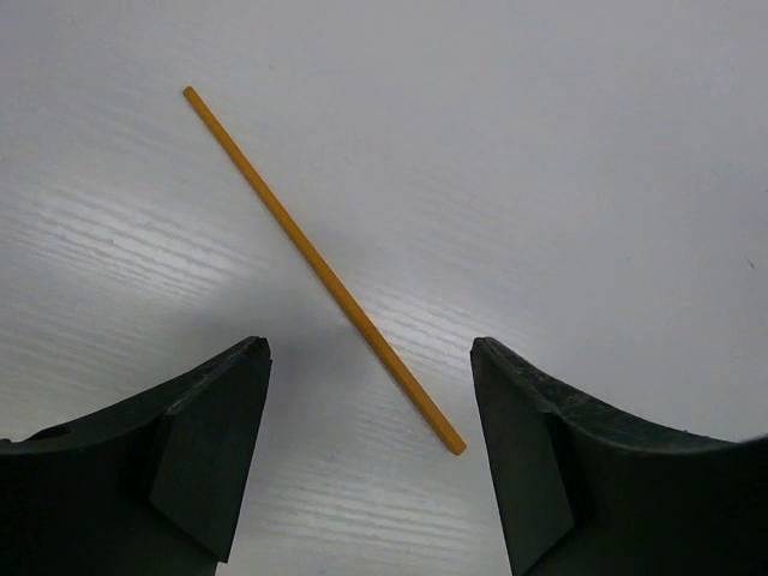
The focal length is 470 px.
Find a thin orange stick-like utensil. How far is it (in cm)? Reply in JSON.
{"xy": [318, 265], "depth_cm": 19.2}
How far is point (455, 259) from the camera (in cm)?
21.3
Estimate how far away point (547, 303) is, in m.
0.228
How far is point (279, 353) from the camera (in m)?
0.187
